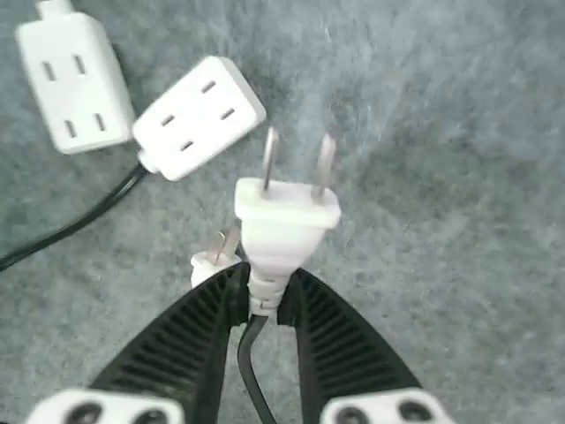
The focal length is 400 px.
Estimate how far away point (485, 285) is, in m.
0.20
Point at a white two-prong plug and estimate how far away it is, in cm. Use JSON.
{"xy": [287, 216], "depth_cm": 8.5}
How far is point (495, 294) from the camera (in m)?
0.20
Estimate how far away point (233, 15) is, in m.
0.16
